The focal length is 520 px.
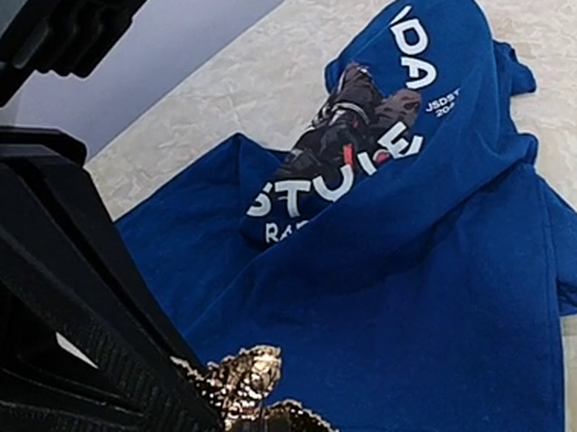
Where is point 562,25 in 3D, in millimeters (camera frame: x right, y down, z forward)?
(302, -199, 485)

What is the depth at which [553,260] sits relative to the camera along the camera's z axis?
0.307m

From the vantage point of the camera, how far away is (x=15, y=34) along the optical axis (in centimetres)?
8.9

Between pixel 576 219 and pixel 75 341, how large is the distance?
332 mm

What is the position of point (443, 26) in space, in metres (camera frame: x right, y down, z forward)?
(0.133, -0.156, 0.403)

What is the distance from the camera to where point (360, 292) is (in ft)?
1.204

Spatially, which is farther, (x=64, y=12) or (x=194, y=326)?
(x=194, y=326)

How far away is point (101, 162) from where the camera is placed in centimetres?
56.3

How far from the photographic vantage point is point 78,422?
0.100 metres

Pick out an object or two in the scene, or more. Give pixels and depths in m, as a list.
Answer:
- garment (427, 291): 0.347 m
- brooch (247, 387): 0.099 m

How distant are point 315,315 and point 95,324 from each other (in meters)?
0.283

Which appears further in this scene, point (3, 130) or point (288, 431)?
point (3, 130)

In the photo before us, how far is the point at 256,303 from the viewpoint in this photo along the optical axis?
14.63 inches

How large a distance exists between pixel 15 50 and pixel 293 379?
296 millimetres

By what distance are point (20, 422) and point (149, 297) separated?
43mm

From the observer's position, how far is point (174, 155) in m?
0.532

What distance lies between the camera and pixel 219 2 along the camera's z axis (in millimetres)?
657
